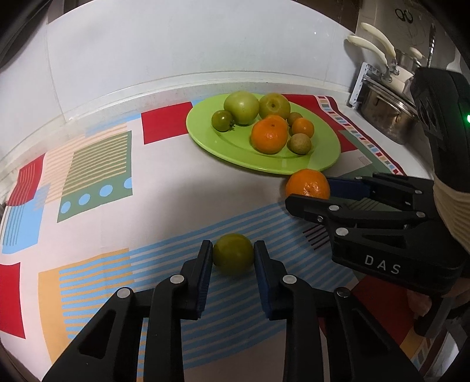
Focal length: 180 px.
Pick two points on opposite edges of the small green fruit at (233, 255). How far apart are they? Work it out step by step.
True span: about 2.8 cm
Edges: (233, 233), (233, 276)
Span in pixels = 276 - 233 = 43 px
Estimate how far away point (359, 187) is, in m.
0.128
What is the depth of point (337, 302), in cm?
5.6
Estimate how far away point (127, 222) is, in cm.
14.0
